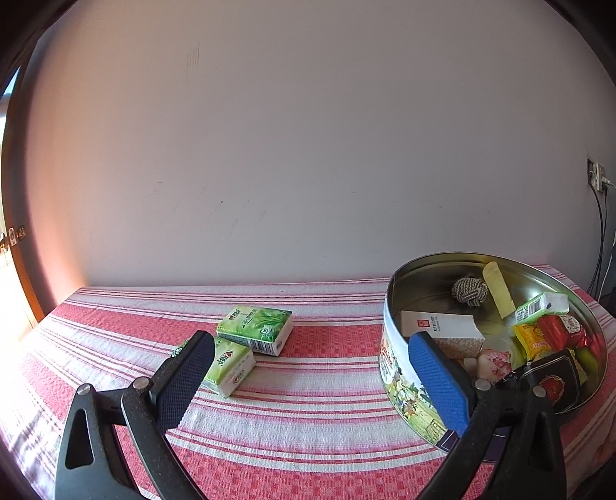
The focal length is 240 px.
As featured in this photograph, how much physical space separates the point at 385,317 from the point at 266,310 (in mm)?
133

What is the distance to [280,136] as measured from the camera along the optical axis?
29.0 cm

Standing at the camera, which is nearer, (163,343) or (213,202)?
(163,343)

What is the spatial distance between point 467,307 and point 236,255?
35.0 cm

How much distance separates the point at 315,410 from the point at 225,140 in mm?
346

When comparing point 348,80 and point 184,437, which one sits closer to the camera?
point 184,437

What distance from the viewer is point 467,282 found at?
256 mm

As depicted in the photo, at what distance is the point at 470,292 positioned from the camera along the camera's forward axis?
24.6 centimetres

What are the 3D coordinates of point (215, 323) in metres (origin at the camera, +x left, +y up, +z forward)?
(0.120, -0.076, 0.280)

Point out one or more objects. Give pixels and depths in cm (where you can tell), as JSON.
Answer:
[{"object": "white box", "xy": [439, 327], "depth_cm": 16.9}, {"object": "knotted rope ball", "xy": [470, 290]}, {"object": "round metal tin", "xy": [393, 369], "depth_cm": 15.7}]

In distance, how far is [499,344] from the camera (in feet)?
0.618

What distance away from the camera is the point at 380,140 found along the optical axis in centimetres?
28.6

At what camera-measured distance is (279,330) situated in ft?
0.734

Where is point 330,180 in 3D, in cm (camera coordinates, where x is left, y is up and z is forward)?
(-2.9, 11.5, 31.4)

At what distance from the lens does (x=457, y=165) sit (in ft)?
0.953

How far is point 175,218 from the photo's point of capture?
0.343m

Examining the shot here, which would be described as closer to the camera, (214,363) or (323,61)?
(214,363)

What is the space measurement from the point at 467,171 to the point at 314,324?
32.4cm
